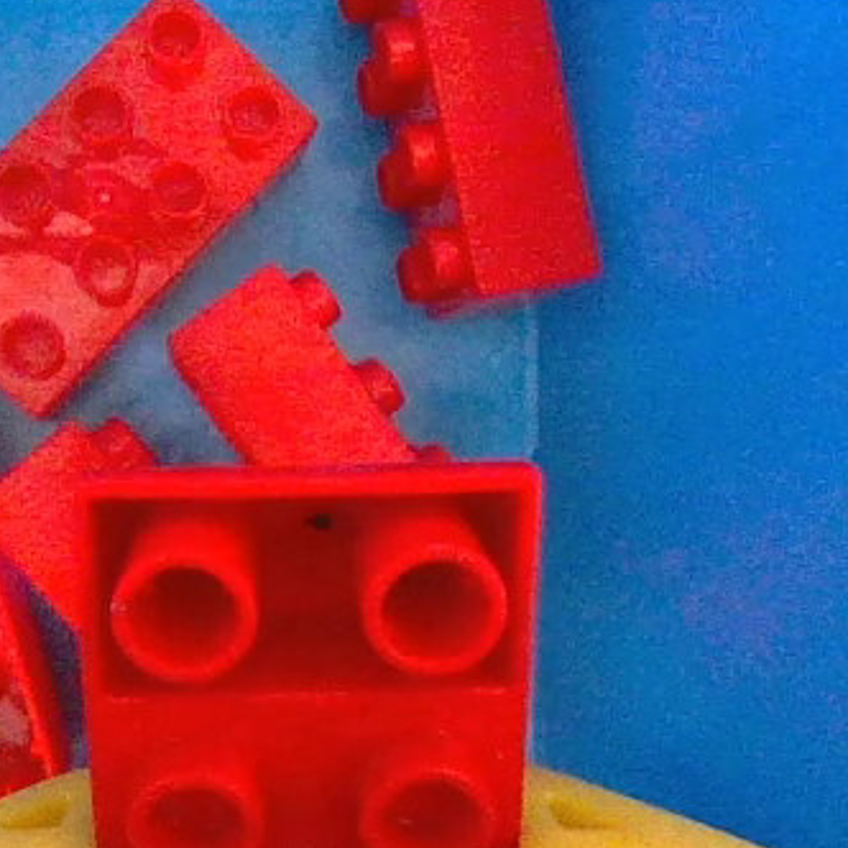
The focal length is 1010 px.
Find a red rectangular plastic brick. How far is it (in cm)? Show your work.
Position in the image: (98, 208)
Edges: (26, 127), (179, 273)
Apparent size = √((179 − 26)² + (273 − 127)²) = 211 px
Actual size ≈ 3.2 cm
Distance from the camera = focal length × actual size / apparent size = 1010 × 3.2 / 211 = 15.3 cm
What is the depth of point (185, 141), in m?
0.153
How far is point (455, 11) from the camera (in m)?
0.146
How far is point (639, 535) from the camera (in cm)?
14.1
